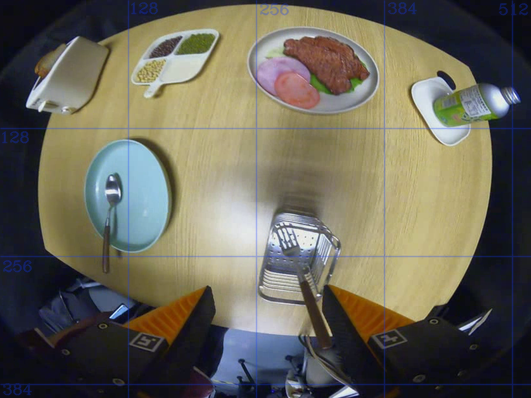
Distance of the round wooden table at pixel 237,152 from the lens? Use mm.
Around 290 mm
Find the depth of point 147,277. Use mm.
Around 329 mm
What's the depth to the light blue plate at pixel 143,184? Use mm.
Around 301 mm
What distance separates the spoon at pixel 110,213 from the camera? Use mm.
Around 309 mm
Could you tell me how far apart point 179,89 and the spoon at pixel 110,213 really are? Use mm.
Around 275 mm
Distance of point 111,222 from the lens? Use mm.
Around 312 mm
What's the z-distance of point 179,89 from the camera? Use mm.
Around 286 mm
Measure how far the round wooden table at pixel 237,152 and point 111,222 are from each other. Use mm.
Around 269 mm
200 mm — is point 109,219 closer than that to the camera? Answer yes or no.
No
